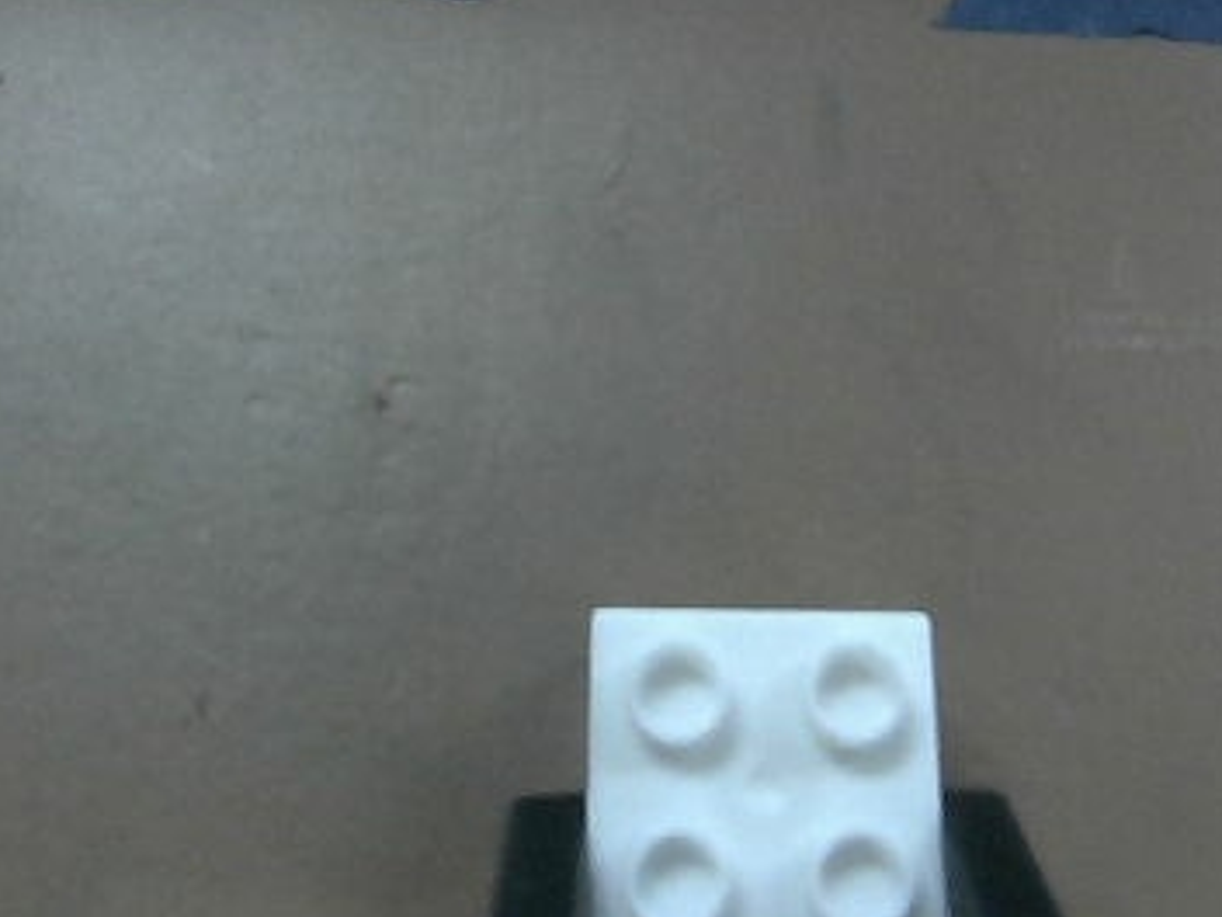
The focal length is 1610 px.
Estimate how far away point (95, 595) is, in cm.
17.2
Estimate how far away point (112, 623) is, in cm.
17.0
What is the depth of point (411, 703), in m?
0.168
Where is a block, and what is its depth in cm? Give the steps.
Position in the image: (758, 741)
Edges: (588, 795), (939, 795)
Apparent size = 939 - 588 = 351 px
Real size ≈ 3.2 cm
Depth = focal length × real size / apparent size = 1610 × 3.2 / 351 = 14.7 cm
